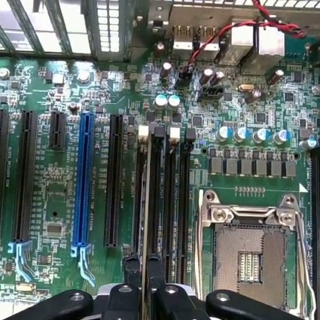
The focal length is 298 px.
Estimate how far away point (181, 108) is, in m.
0.212
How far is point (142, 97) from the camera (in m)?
0.213
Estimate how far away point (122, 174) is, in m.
0.207
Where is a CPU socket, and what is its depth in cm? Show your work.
Location: (247, 260)
Edge pixels: (213, 264), (284, 266)
Apparent size = sqrt((284 - 213)**2 + (266 - 264)**2) = 71 px
Actual size ~ 4.8 cm
Distance = focal length * actual size / apparent size = 298 * 4.8 / 71 = 20.1 cm
